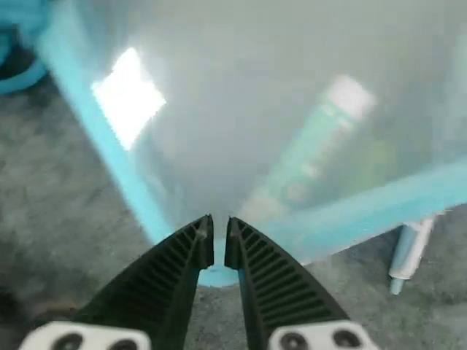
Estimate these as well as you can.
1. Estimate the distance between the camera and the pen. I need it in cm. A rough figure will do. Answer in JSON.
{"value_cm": 18}
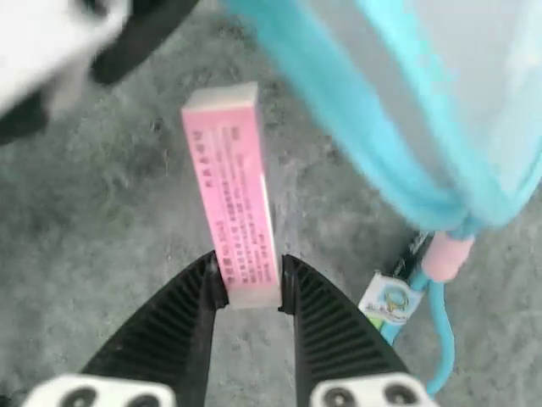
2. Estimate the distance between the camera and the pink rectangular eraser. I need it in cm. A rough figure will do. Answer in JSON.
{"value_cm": 11}
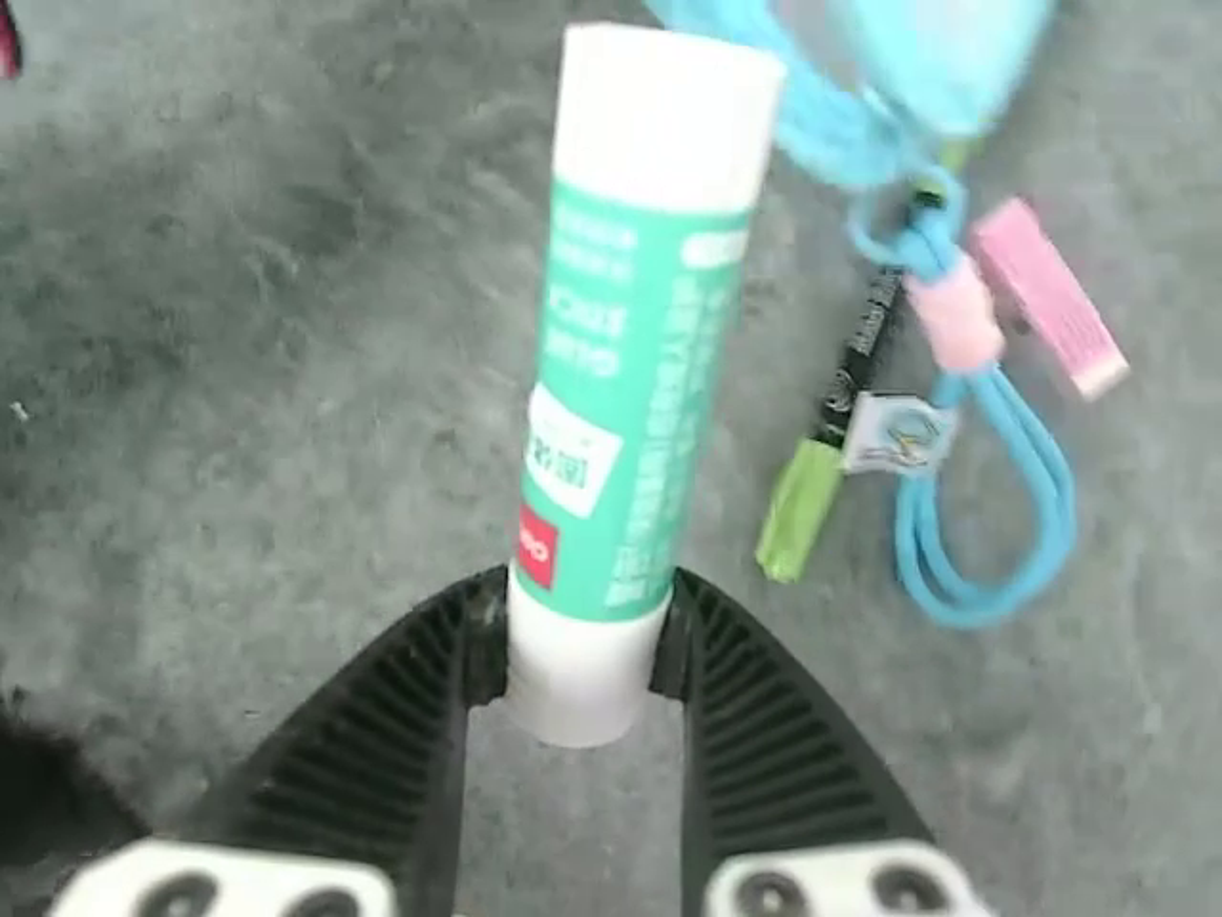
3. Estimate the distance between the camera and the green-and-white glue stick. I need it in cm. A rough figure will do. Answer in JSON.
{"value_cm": 9}
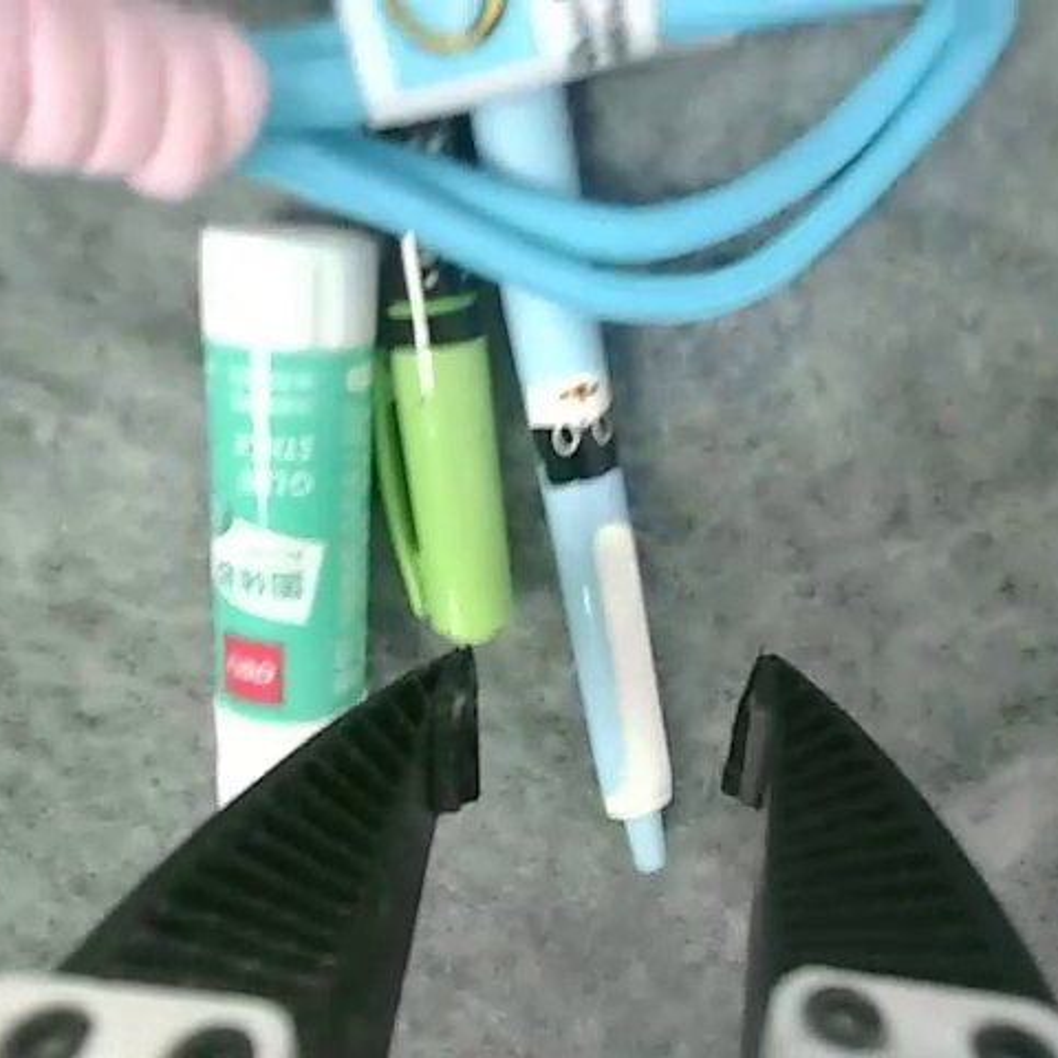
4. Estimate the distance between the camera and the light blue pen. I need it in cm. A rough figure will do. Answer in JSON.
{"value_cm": 13}
